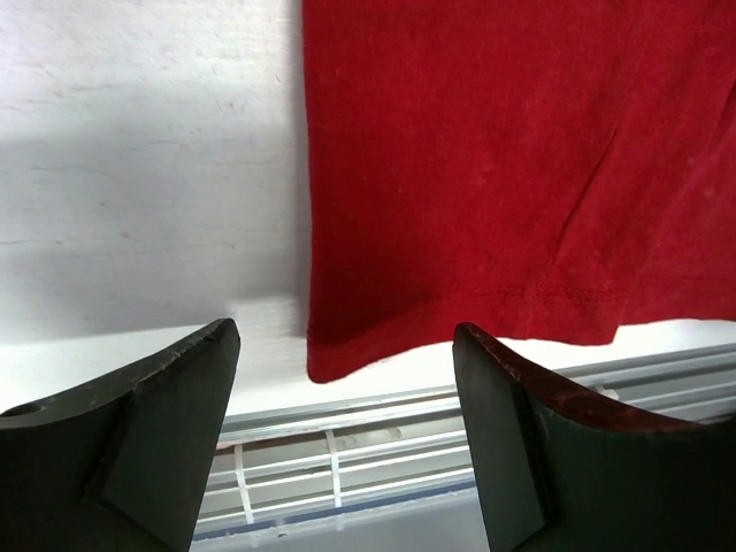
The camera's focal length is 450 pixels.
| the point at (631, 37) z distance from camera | 121 mm |
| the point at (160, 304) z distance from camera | 147 mm |
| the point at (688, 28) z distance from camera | 123 mm |
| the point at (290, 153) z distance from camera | 124 mm |
